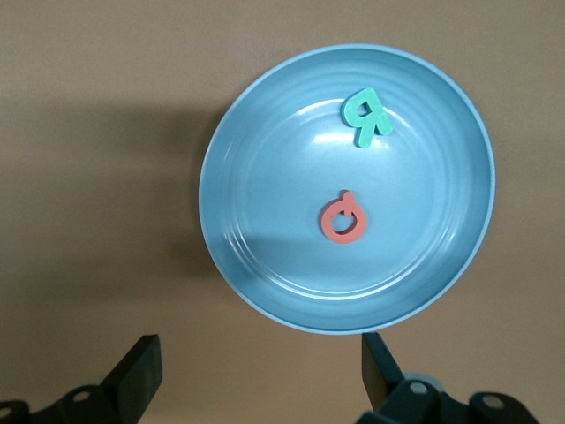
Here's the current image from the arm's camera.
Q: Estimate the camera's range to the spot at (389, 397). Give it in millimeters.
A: 104 millimeters or so.
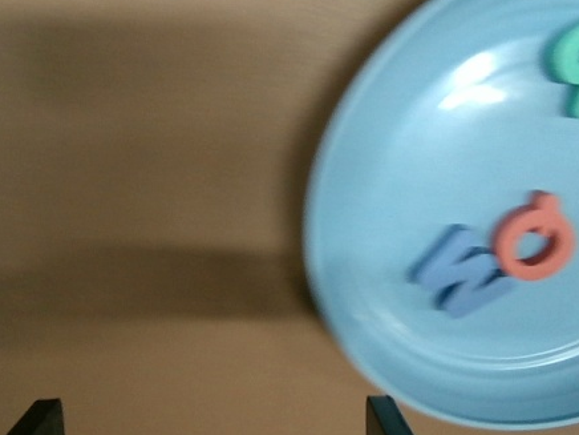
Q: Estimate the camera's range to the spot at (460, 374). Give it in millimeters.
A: 240 millimeters or so.
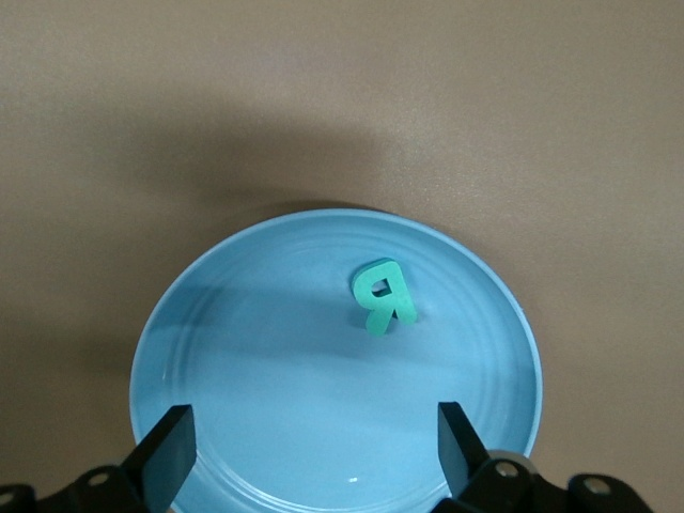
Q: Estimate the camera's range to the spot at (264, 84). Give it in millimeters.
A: 187 millimeters or so.
